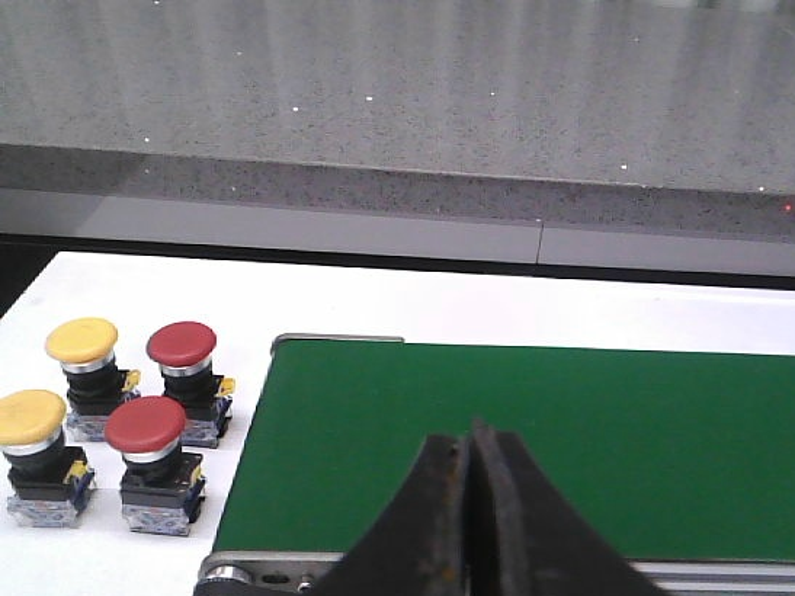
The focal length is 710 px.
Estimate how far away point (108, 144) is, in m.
0.57
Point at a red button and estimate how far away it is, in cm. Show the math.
Position in the image: (143, 425)
Edge pixels: (106, 424), (183, 424)
Span in pixels = 183 - 106 = 77 px
Physical span ≈ 3.7 cm
Distance = focal length × physical span / span in pixels = 710 × 3.7 / 77 = 34.1 cm
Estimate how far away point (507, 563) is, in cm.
7.9
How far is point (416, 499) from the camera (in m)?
0.09
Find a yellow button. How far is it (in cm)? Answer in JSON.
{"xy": [31, 413], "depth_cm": 36.3}
